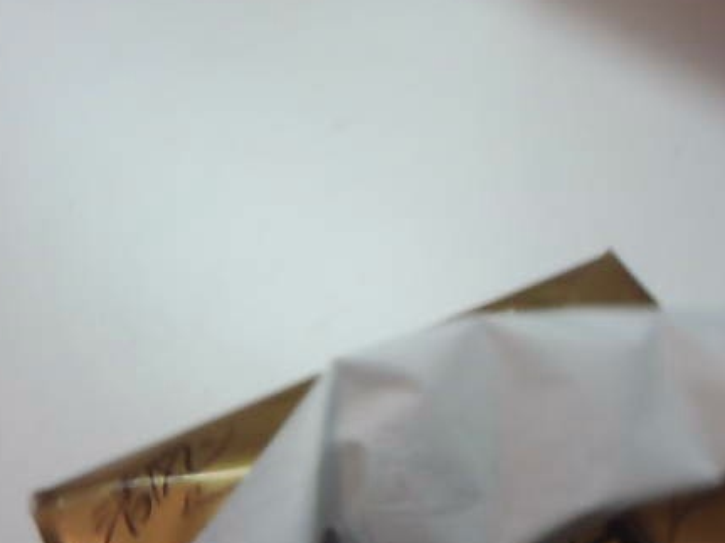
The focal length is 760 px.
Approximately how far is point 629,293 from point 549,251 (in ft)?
0.279

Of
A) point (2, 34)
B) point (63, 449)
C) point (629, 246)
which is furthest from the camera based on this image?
point (2, 34)

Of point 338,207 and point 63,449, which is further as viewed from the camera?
point 338,207

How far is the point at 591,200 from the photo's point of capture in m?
0.274

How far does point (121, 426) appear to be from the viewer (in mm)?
210

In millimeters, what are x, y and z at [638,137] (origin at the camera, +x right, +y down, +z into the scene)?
(110, -53, 299)

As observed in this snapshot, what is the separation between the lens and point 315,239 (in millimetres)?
257

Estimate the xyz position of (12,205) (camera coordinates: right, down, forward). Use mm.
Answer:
(-118, -22, 262)

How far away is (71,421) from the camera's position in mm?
210

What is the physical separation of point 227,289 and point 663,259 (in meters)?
0.145

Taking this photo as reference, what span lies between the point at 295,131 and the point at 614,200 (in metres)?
0.122

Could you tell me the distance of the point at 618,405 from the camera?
11.0cm

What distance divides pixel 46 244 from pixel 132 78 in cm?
9.3

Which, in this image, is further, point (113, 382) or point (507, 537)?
point (113, 382)

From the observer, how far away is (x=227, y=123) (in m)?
0.296

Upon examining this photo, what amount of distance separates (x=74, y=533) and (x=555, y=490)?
3.14 inches

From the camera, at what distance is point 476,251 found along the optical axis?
25.6 centimetres

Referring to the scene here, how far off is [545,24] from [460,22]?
1.60 inches

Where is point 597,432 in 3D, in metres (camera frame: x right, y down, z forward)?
(0.033, 0.023, 0.109)

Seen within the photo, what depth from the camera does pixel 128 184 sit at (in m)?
0.272

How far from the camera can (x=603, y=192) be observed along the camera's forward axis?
27.7 centimetres

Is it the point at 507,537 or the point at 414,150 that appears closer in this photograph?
the point at 507,537

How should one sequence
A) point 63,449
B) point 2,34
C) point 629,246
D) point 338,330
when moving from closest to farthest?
point 63,449 → point 338,330 → point 629,246 → point 2,34
